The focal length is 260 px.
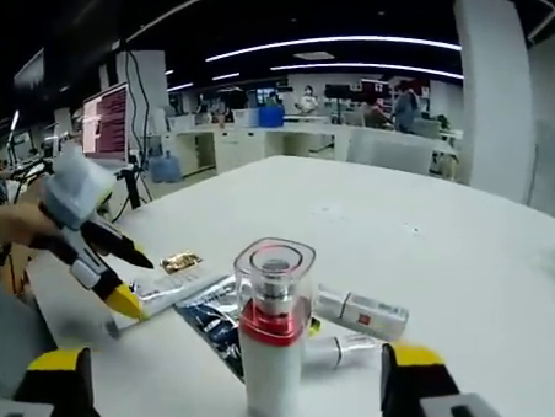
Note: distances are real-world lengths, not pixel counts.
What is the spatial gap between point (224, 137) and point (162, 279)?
2.953m

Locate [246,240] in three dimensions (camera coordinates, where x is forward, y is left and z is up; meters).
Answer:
(0.487, 0.059, -0.061)

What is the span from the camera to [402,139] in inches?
43.22

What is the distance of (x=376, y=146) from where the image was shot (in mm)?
1174

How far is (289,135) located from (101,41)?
9.498 feet

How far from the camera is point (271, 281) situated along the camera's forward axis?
128 millimetres

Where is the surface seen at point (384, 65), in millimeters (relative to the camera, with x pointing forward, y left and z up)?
(4603, -2398, 3058)

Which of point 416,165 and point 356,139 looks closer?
point 416,165

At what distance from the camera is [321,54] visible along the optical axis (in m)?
4.837

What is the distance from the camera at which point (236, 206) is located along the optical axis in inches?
25.72

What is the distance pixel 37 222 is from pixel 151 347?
0.197 meters

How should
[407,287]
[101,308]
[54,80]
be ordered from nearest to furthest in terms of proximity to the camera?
[101,308] → [407,287] → [54,80]

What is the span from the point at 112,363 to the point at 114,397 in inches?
1.99

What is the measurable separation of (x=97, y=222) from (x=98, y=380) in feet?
0.651

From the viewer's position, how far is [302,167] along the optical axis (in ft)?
3.386

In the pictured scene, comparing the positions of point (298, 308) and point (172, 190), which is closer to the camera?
point (298, 308)

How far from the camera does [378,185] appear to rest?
81.2 centimetres

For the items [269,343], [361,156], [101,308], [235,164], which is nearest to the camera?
[269,343]

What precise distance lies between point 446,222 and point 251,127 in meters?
2.740

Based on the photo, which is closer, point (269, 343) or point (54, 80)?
point (269, 343)

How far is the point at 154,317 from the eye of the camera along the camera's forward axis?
29.0cm

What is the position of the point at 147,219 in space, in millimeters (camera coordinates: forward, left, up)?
(591, 323, -23)

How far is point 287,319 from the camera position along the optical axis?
13.4 centimetres
